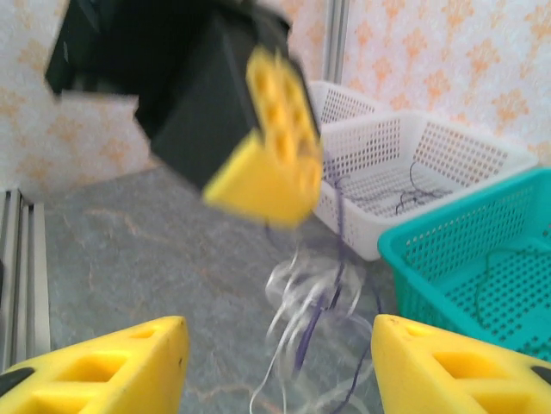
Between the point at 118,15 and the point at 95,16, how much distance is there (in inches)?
0.42

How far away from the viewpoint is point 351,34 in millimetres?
787

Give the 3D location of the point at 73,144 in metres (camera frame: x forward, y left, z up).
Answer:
(0.641, 0.395, 0.115)

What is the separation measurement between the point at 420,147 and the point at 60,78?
2.199 feet

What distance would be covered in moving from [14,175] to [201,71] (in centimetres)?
67.5

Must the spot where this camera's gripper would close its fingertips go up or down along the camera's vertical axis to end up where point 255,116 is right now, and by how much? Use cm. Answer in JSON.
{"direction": "up", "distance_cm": 6.5}

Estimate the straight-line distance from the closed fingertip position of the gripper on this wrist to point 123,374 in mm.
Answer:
43

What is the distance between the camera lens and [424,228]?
0.380 meters

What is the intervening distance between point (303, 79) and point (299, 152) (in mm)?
42

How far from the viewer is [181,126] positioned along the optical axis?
12.7 cm

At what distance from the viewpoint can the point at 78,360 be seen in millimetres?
69

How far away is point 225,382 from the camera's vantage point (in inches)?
13.21

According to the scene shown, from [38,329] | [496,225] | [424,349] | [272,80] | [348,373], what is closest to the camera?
[424,349]

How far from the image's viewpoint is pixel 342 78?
0.858 meters

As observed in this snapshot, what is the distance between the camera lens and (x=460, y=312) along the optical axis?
28.0cm

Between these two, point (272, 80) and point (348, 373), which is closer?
point (272, 80)

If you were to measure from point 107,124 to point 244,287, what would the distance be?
45.0 cm

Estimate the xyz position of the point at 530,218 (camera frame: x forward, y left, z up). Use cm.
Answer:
(49.4, -37.3, -2.1)

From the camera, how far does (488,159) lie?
1.874 feet

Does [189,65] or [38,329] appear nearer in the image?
[189,65]

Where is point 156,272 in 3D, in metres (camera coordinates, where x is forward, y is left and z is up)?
(0.456, 0.167, -0.093)

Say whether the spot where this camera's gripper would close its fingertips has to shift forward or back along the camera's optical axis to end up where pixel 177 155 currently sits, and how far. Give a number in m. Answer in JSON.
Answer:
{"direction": "forward", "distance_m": 0.038}

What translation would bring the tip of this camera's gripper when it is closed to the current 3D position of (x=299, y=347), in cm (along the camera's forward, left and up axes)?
(27.4, -2.2, -12.1)

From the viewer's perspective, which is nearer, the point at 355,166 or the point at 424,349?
the point at 424,349

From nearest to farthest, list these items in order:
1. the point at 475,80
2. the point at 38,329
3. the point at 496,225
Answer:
the point at 38,329 < the point at 496,225 < the point at 475,80

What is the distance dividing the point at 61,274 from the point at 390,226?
0.434 metres

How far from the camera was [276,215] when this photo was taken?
5.14 inches
